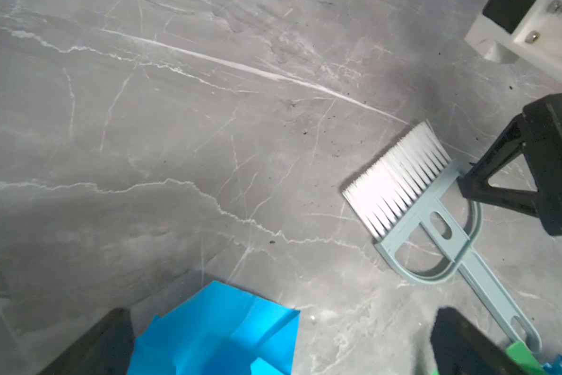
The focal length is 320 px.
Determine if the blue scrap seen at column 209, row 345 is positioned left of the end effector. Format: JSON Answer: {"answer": true}
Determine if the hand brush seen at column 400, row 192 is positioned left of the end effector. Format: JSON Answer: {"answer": false}
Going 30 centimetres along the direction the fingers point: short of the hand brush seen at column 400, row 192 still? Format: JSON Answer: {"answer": false}
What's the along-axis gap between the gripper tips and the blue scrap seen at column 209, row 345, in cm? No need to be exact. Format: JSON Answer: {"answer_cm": 4}
